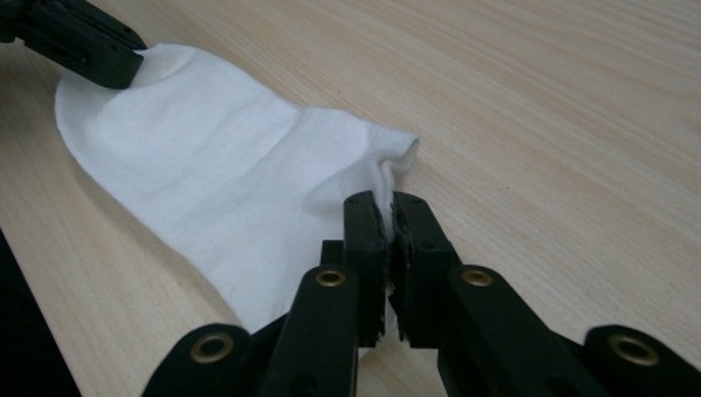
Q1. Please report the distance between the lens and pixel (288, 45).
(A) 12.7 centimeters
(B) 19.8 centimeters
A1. (B) 19.8 centimeters

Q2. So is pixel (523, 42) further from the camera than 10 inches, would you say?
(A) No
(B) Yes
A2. (A) No

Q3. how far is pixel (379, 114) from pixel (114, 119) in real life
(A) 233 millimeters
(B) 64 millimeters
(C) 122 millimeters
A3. (C) 122 millimeters

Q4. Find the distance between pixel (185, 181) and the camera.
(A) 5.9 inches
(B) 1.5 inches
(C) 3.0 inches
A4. (A) 5.9 inches

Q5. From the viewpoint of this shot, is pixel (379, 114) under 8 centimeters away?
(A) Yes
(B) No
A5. (B) No

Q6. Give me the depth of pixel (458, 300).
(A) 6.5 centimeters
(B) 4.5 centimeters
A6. (A) 6.5 centimeters

